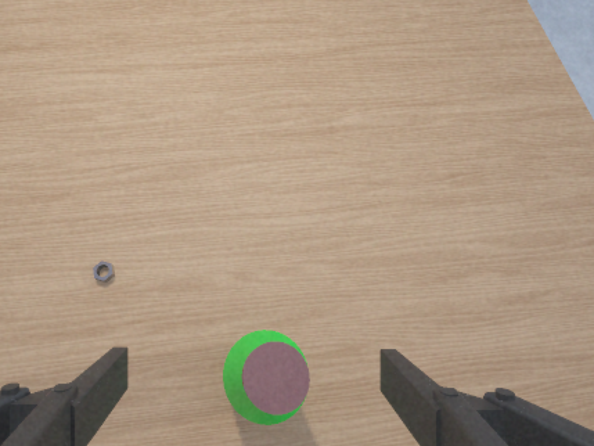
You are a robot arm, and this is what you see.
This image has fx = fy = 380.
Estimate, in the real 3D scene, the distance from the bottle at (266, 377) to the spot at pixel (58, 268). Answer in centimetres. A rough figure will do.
I get 25 centimetres.

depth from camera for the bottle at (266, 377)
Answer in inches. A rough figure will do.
7 inches, roughly.

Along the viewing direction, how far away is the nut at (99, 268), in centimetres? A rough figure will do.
That's 32 centimetres.

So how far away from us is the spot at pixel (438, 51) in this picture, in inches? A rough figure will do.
About 19 inches.

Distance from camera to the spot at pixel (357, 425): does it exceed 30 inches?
No.

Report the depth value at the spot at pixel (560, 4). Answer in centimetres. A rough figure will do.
The camera is 160 centimetres from the spot at pixel (560, 4).

